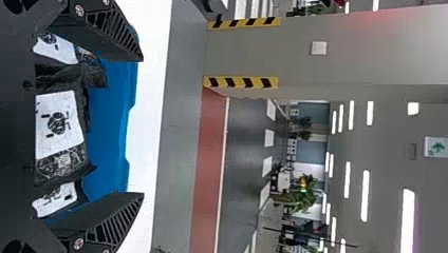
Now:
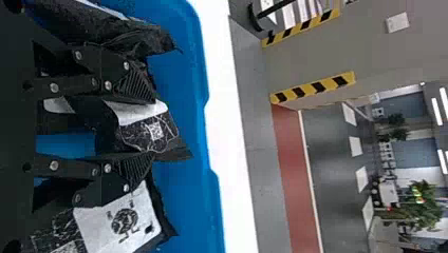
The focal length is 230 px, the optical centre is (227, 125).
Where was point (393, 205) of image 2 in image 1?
[284, 190]
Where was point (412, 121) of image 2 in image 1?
[316, 126]
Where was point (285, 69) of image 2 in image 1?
[224, 57]
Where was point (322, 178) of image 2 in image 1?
[234, 160]
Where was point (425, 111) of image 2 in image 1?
[326, 120]
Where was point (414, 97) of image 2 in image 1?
[323, 107]
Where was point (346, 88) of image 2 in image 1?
[269, 89]
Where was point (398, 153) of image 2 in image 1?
[300, 149]
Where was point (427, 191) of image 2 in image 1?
[310, 183]
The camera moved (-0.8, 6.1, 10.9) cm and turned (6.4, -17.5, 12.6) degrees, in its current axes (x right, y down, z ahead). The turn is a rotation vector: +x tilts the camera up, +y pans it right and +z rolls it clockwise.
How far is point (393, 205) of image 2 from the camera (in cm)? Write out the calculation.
In image 1: (284, 190)
Lens distortion: small
Corrected for the turn = (284, 190) rotated by (-6.4, 17.5, -12.6) degrees = (391, 205)
Disparity in x = 391 - 393 = -2 px, too small to triangulate
Depth ≈ 711.2 cm
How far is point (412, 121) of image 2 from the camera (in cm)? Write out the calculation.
In image 1: (316, 126)
Lens distortion: small
Corrected for the turn = (316, 126) rotated by (-6.4, 17.5, -12.6) degrees = (411, 122)
Disparity in x = 411 - 412 = -1 px, too small to triangulate
Depth ≈ 1048.1 cm
